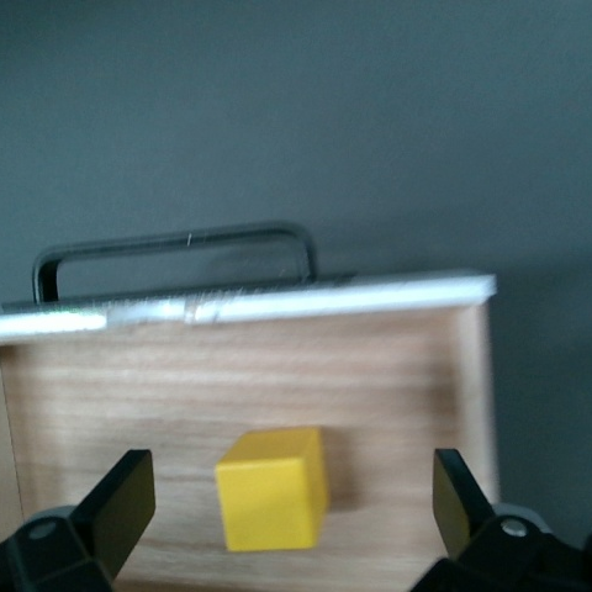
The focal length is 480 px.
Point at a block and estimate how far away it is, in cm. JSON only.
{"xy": [271, 484], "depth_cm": 23.3}
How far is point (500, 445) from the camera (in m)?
0.39
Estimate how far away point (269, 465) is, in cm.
23.3
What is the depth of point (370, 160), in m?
0.37
